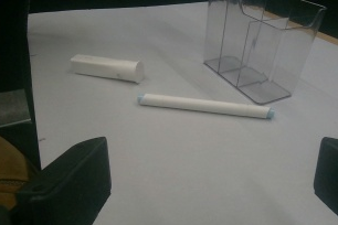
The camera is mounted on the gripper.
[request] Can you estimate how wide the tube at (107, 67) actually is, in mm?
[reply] 24 millimeters
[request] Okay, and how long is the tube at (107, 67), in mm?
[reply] 92 millimeters
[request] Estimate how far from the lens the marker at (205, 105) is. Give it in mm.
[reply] 254 millimeters
